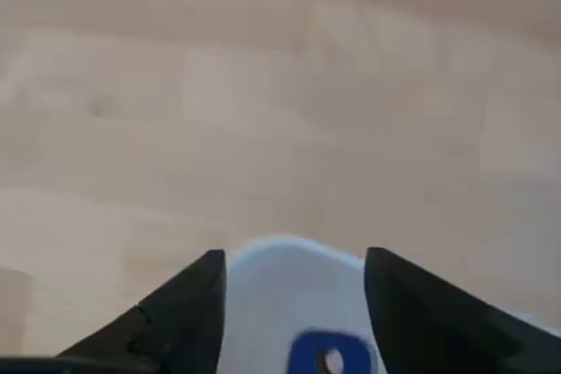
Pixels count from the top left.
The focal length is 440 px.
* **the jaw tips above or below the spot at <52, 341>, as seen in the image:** above
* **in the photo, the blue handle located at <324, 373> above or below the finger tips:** below
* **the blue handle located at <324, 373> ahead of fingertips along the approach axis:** 68 mm
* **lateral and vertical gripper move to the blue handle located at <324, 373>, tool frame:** right 25 mm, down 99 mm
